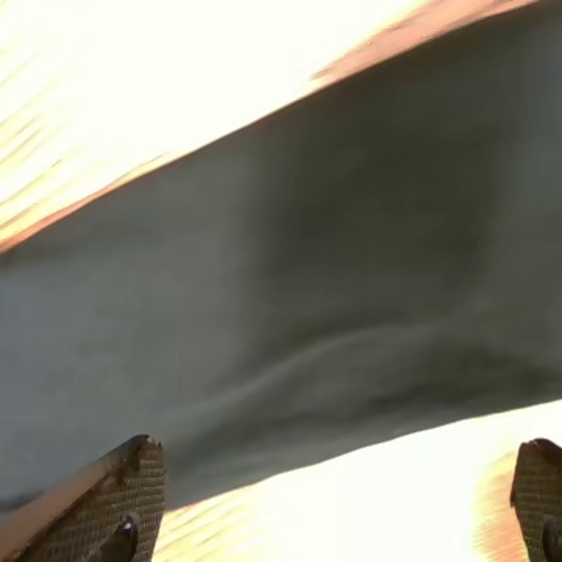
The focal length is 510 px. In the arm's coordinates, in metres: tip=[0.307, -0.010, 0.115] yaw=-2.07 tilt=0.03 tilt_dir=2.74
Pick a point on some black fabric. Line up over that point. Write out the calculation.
Black fabric: at (383, 273)
Spot straight below the gripper: (340, 230)
Gap right in the picture ≈ 0.019 m
Gap up in the picture ≈ -0.019 m
Picture right, in the arm's axes = (cos(yaw), sin(yaw)) = (cos(-2.07), sin(-2.07)) = (-0.479, -0.878)
Picture up, in the arm's axes = (-sin(yaw), cos(yaw)) = (0.878, -0.479)
Move = gap right × picture right + gap up × picture up = 0.019 × (-0.479, -0.878) + (-0.019) × (0.878, -0.479) = (-0.026, -0.008) m
Goal = tip + move = (0.307, -0.010) + (-0.026, -0.008) = (0.281, -0.018) m
Length of the move = √((-0.026)² + (-0.008)²) = 0.027 m
Lined up to begin with (within 0.02 m)? 0.027 ≥ 0.02, so no
